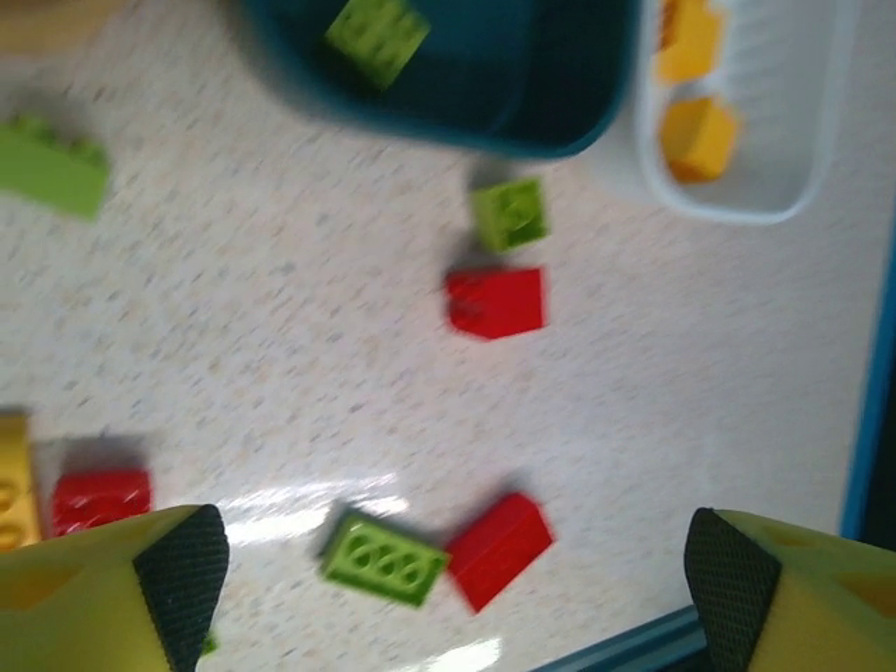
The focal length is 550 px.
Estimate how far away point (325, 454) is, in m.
0.26
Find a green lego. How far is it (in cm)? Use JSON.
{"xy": [381, 556], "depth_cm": 27.3}
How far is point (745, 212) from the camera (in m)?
0.29
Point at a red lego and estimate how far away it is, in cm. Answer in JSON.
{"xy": [499, 548], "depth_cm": 29.6}
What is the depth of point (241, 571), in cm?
24.9
